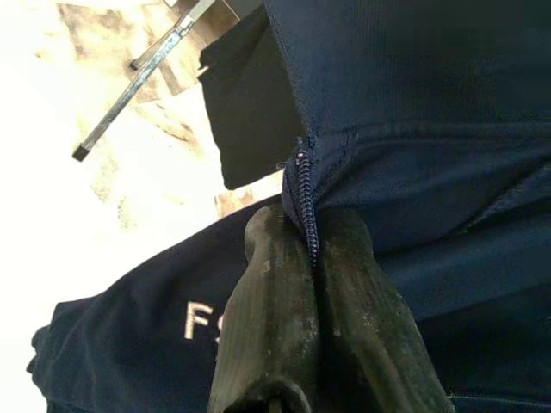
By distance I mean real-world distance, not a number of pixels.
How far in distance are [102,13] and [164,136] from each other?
0.40 meters

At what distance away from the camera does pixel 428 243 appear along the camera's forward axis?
96mm

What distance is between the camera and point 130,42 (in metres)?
1.03

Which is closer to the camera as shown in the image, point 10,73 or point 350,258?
point 350,258

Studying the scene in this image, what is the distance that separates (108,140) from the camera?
32.69 inches

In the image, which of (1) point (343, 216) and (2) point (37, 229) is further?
(2) point (37, 229)

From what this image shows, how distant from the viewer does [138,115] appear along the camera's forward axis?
0.94 metres

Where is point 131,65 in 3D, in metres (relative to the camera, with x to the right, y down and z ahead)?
(-0.421, -0.410, 0.992)

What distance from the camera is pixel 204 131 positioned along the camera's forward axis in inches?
44.93

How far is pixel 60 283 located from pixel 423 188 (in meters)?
0.71

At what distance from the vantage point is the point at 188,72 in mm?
1201

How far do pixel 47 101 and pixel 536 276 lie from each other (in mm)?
904

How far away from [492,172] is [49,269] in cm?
72.6

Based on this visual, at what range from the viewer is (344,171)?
84mm

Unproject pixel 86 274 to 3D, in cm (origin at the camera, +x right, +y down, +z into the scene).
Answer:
(-37.2, 12.9, 67.4)

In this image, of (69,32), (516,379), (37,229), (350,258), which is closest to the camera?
(350,258)

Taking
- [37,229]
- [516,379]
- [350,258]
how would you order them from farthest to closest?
1. [37,229]
2. [516,379]
3. [350,258]

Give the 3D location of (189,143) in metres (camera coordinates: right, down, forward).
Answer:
(-0.269, -0.198, 1.059)

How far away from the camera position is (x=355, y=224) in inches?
2.93

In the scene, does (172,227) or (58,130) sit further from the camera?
(172,227)

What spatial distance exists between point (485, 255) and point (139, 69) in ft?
3.65

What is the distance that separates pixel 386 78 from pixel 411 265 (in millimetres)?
50

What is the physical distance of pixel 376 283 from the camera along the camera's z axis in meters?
0.06
